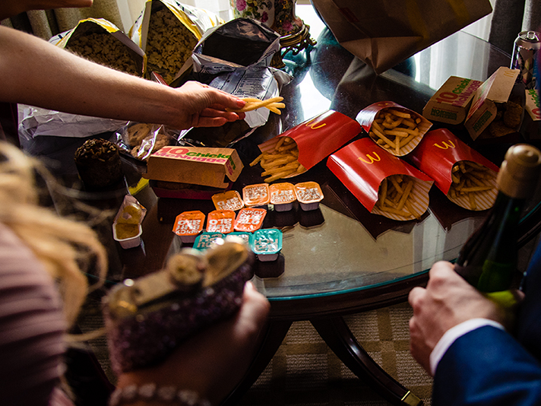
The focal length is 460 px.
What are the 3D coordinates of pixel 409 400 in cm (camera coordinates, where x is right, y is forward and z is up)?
(48, 155, -68)

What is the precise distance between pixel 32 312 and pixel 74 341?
0.52 feet

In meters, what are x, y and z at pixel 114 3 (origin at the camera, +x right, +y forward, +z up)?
(-0.89, 2.67, 1.14)

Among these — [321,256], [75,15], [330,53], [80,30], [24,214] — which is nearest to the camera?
[24,214]

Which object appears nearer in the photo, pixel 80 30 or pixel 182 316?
pixel 182 316

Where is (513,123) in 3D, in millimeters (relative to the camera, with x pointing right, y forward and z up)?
(674, 1222, 221)

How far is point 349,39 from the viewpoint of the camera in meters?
1.63

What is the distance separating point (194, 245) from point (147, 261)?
0.38 ft

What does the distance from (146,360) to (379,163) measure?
768 mm

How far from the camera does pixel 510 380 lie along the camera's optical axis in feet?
1.83

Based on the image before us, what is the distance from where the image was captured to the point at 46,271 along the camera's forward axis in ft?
1.75

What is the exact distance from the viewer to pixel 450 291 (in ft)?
2.39

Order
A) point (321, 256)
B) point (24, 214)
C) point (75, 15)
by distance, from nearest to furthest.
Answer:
point (24, 214) → point (321, 256) → point (75, 15)

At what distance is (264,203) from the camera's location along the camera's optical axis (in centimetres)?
117

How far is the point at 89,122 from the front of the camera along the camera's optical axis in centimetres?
140

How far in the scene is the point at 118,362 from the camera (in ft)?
2.08

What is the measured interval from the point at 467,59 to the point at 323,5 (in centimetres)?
64

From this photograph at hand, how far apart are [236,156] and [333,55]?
0.83 meters

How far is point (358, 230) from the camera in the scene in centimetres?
108

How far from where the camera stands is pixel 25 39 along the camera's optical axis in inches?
41.8

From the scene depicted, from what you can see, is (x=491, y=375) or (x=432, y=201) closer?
(x=491, y=375)

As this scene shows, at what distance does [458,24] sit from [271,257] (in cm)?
109

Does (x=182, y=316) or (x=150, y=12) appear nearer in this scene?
(x=182, y=316)
